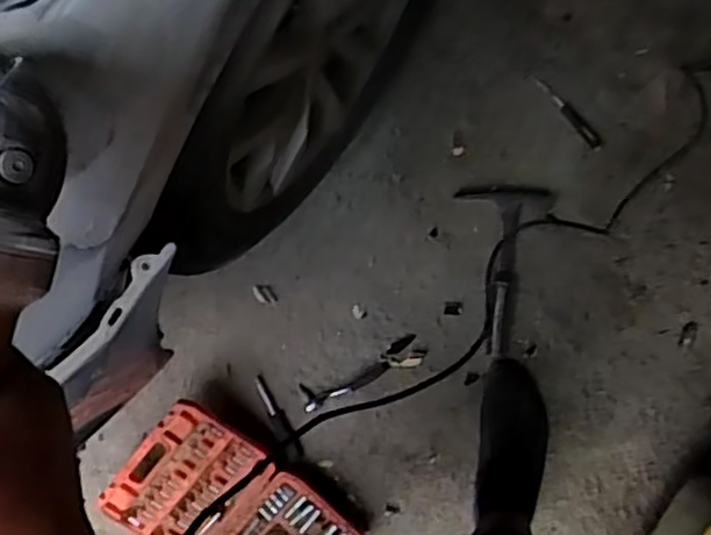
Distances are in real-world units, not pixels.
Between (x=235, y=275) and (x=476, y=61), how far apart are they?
515 mm

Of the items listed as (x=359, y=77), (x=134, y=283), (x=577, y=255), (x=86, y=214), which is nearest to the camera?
(x=86, y=214)

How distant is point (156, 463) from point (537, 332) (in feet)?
2.130

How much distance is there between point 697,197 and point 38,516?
1.045 meters

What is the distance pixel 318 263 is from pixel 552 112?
0.439 meters

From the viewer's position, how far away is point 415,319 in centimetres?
121.1

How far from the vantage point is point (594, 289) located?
1176mm

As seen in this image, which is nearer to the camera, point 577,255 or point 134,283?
point 134,283

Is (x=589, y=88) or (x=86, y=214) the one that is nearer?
(x=86, y=214)

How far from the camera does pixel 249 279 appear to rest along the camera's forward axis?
4.036ft

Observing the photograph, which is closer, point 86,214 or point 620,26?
point 86,214

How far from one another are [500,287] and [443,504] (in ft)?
1.235

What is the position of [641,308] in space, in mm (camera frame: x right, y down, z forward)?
(449, 65, 1166)

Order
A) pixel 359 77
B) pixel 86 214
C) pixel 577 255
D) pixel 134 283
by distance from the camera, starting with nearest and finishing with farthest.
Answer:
pixel 86 214, pixel 134 283, pixel 359 77, pixel 577 255

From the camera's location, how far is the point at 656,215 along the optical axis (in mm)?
1132

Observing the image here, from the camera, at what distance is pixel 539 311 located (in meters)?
1.206

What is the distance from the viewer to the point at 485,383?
47.54 inches

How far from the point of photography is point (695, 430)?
116.3cm

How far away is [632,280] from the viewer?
1.160 metres

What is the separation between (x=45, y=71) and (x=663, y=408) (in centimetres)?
104.7

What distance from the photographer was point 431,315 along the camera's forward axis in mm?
1207

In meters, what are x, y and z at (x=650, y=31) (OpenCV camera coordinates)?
(0.446, -0.356, 1.125)

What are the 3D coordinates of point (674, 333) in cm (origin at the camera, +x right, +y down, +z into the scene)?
(49.5, 10.2, 115.4)
